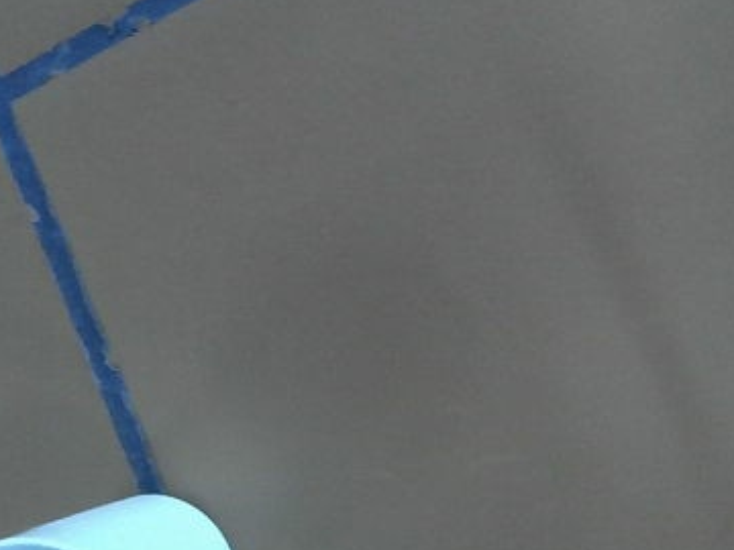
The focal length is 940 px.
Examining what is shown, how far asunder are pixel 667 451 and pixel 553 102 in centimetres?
11.0

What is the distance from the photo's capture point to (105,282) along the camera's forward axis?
1.051ft

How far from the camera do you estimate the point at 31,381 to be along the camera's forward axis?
327 millimetres

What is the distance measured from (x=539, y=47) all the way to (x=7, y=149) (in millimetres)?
184

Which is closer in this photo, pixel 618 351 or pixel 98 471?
pixel 618 351

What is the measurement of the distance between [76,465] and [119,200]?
0.094 m

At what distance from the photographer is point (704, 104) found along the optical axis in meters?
0.285

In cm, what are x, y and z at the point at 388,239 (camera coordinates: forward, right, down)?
(30.3, 0.7, -1.1)

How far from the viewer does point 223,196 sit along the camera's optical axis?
0.312 metres

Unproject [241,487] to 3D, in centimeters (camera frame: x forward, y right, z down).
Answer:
(31.4, -4.2, 7.1)

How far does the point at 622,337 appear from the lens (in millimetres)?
291

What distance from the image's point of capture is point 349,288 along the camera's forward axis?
30.5 cm

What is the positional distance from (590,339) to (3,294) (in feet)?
0.658

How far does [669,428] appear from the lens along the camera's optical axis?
29.0cm

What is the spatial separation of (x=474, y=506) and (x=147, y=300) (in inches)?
5.00

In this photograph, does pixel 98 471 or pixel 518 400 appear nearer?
pixel 518 400

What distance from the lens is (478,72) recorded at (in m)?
0.296

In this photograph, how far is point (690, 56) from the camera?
0.285 meters

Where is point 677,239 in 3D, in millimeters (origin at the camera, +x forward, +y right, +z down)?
(287, 92, -11)

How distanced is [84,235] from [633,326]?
0.182 meters

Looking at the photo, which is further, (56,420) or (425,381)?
(56,420)
